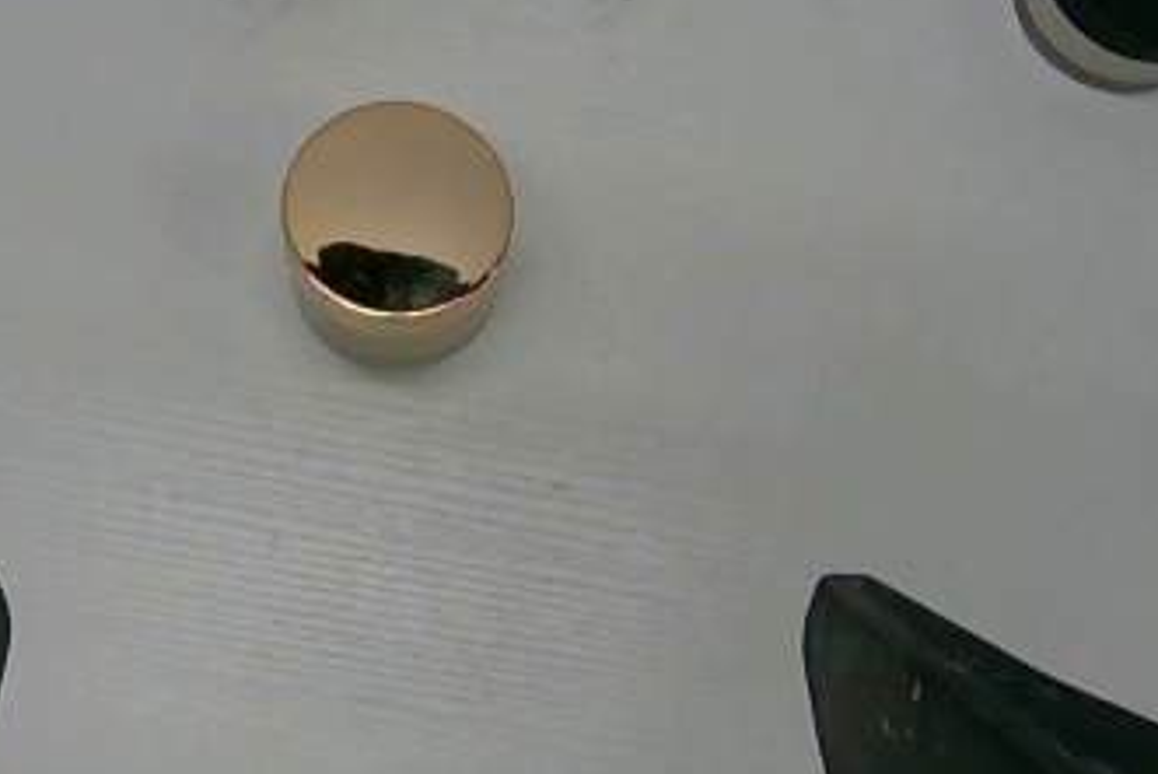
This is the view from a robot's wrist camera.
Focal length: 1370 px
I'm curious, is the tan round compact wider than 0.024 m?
Yes.
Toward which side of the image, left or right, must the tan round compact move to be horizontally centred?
Right.
